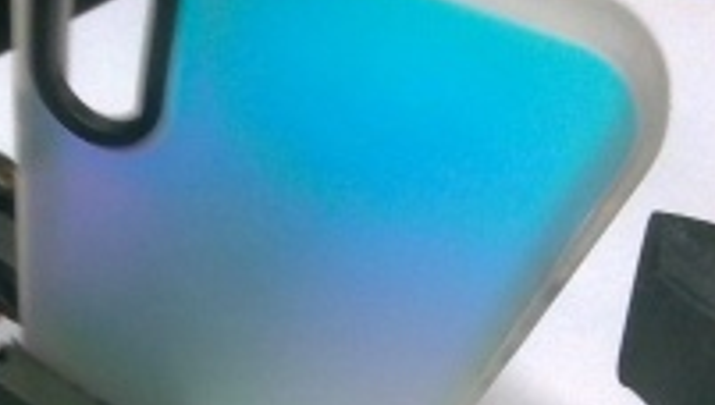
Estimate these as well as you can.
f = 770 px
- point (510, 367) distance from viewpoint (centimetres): 29
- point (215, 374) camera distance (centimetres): 14
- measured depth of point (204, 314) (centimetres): 13
